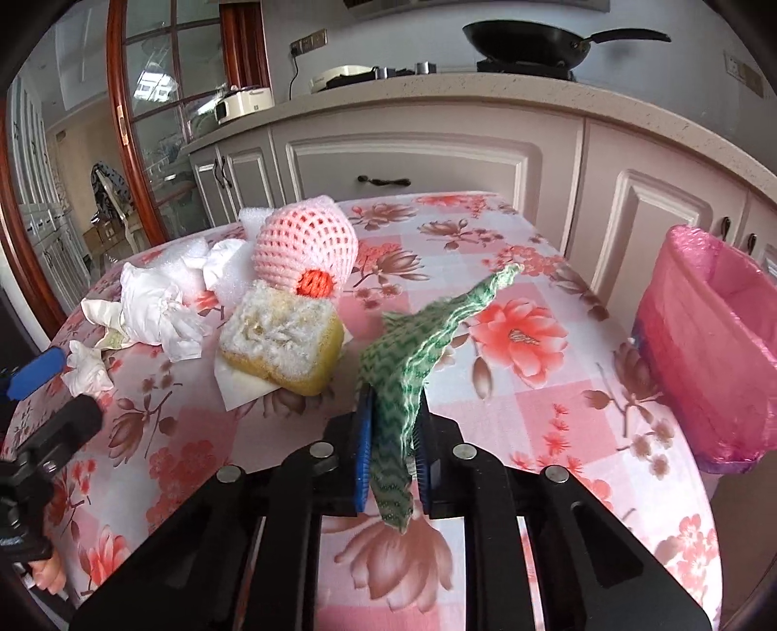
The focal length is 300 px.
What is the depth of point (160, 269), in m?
0.23
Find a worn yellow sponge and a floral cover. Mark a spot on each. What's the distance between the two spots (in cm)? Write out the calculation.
Worn yellow sponge: at (284, 338), depth ≈ 14.7 cm
Floral cover: at (540, 382), depth ≈ 16.9 cm
Difference in the image plane ≈ 15.1 cm
Depth difference = 16.9 - 14.7 = 2.2 cm
Straight-line distance = √(difference in the image plane² + depth difference²) = √(15.1² + 2.2²) = 15.3 cm
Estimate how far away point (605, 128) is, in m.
0.27
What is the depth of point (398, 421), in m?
0.09
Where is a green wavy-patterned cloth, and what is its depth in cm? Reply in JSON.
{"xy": [416, 349], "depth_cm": 9.5}
